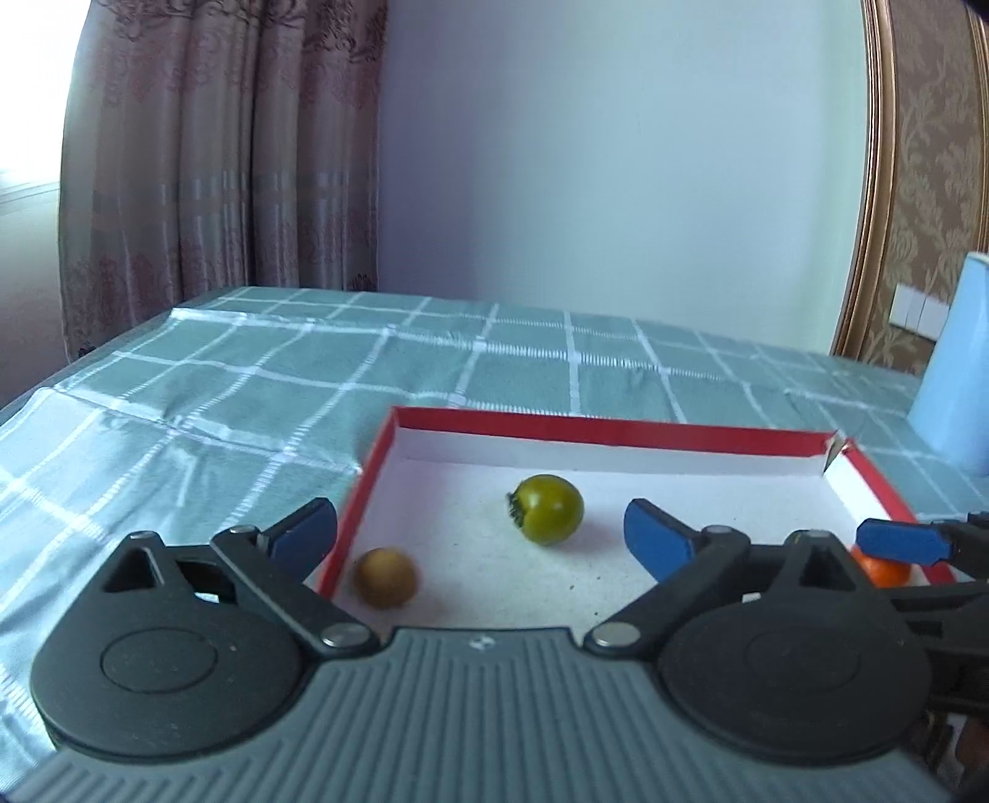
If image x increased to the left instead, would the x of the small brown round fruit at (385, 578) minus the x of the green tomato at (547, 508) be positive or negative?

positive

Trimming the picture from its left side, which would disappear sooner: the small brown round fruit at (385, 578) or the green tomato at (547, 508)?

the small brown round fruit

Say the green checked cloth at (248, 383) is blown leftward. Does it drift toward the edge or the middle of the image?

the edge

